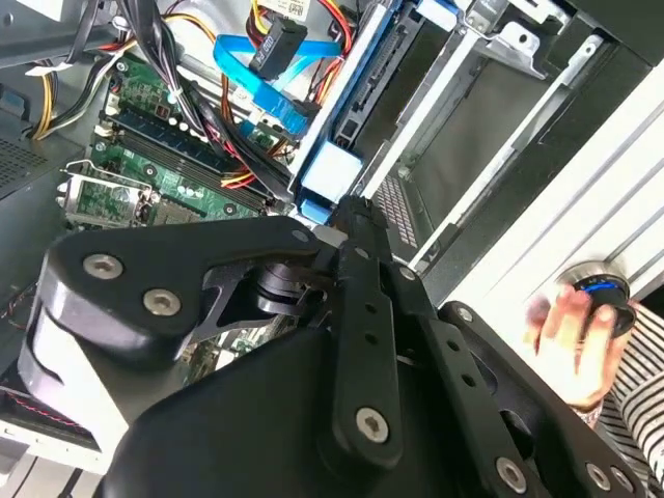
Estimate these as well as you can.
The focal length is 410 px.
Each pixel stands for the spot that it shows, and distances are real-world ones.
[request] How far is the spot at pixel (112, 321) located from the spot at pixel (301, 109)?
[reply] I'd say 0.114 m.
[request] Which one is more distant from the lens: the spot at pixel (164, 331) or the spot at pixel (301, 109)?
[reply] That's the spot at pixel (301, 109).
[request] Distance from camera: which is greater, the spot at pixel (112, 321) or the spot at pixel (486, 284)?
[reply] I'd go with the spot at pixel (486, 284).
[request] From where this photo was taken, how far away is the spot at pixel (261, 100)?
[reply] Its depth is about 0.159 m.
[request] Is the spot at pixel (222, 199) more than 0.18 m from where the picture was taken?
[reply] yep
